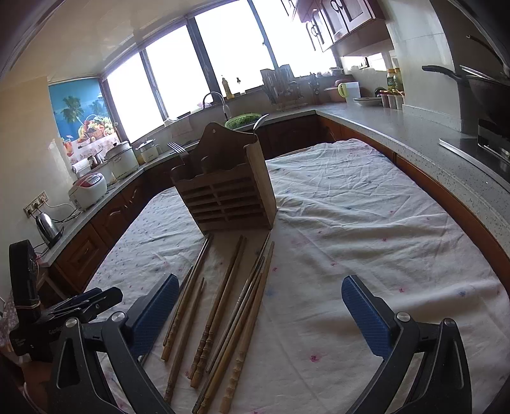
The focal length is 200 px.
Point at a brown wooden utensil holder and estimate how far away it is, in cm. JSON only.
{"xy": [223, 186], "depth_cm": 27.7}
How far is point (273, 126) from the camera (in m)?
1.149
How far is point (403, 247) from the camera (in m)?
0.188
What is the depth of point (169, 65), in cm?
137.9
